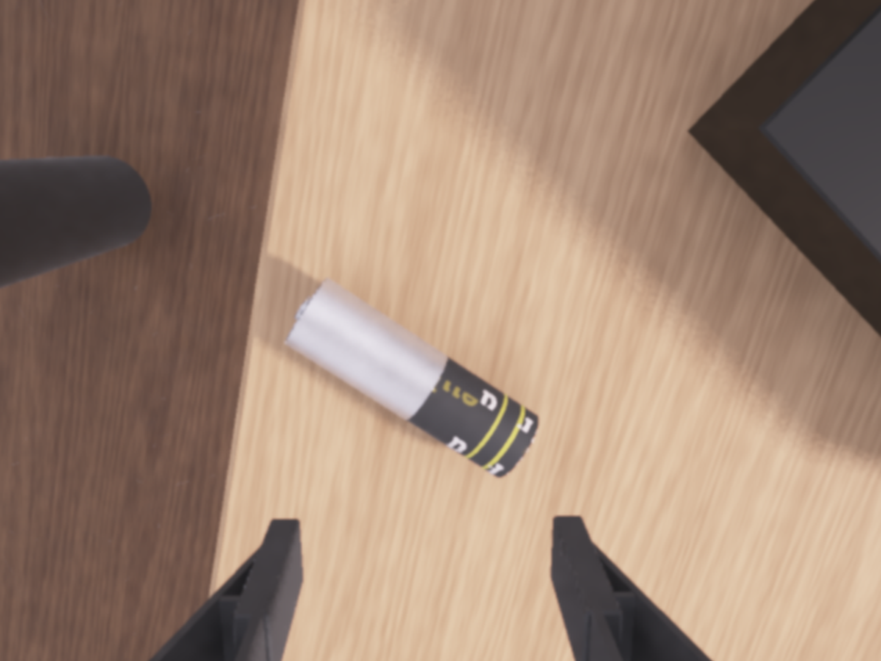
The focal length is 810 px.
Gripper pointing at the battery located at 412,379 with under 0.046 m of offset from its axis?
A) No
B) Yes
B
Tell the distance of the fingers tips to the point at 736,397.
A) 0.07 m
B) 0.11 m
C) 0.18 m
B
what move, relative to the hand itself, reaches the point at 798,14
A) right: 0.09 m, up: 0.11 m, forward: 0.07 m
B) right: 0.09 m, down: 0.11 m, forward: 0.07 m
C) left: 0.09 m, down: 0.11 m, forward: 0.07 m
D) left: 0.09 m, up: 0.11 m, forward: 0.07 m
A
The battery located at 412,379 — how far ahead of the fingertips along the approach axis?
A) 0.16 m
B) 0.03 m
C) 0.05 m
D) 0.09 m
C
